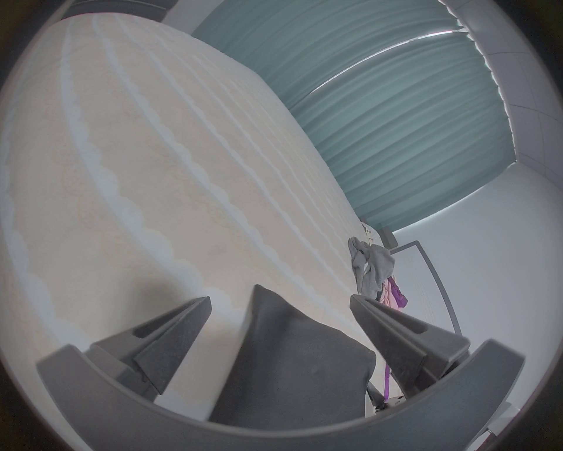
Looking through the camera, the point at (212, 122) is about 179 mm away.
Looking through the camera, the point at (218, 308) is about 99 mm away.
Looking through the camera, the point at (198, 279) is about 97 mm away.
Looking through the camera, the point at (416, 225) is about 1359 mm away.
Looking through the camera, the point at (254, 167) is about 216 mm away.
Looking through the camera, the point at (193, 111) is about 155 mm away.
